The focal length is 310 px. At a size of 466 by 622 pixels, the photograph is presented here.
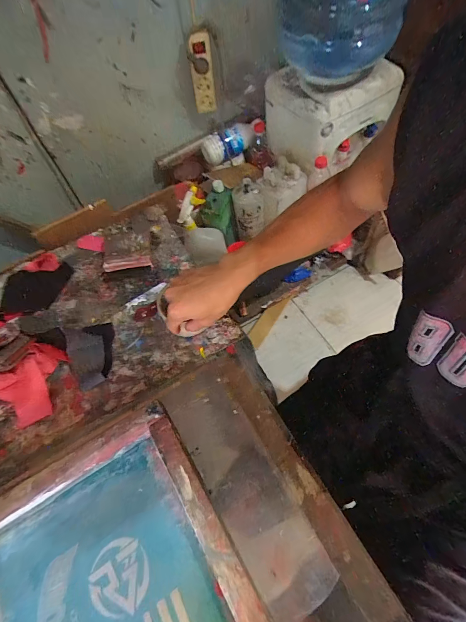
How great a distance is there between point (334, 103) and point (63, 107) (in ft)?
2.03

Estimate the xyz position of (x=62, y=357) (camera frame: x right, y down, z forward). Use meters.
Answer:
(-0.281, 0.077, 0.510)

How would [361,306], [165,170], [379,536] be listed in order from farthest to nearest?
[361,306] → [165,170] → [379,536]

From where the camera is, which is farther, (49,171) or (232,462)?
(49,171)

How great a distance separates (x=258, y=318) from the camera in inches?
46.25

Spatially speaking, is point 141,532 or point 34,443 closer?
point 141,532

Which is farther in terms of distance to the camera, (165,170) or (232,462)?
(165,170)

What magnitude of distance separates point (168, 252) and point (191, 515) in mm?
443

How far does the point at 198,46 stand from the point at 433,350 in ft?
2.75

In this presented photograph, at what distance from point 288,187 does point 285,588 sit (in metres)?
0.78

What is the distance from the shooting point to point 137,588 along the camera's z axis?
0.37 m

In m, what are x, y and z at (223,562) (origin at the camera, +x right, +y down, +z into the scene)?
(-0.010, 0.276, 0.340)

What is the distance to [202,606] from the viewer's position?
355 millimetres

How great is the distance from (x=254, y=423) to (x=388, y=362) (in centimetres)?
22.9

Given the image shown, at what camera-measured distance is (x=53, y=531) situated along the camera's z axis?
39.8cm

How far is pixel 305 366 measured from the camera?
3.480ft

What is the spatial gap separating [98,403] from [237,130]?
2.638ft

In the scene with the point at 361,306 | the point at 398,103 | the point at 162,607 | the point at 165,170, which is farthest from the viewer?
the point at 361,306

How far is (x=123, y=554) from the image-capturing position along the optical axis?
38.5 cm

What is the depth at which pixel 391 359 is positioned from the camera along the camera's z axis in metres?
0.48

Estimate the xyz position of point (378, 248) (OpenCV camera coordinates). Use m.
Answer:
(0.518, -0.222, 1.103)

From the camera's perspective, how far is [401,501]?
406 millimetres

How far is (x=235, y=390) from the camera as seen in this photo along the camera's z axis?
475 millimetres
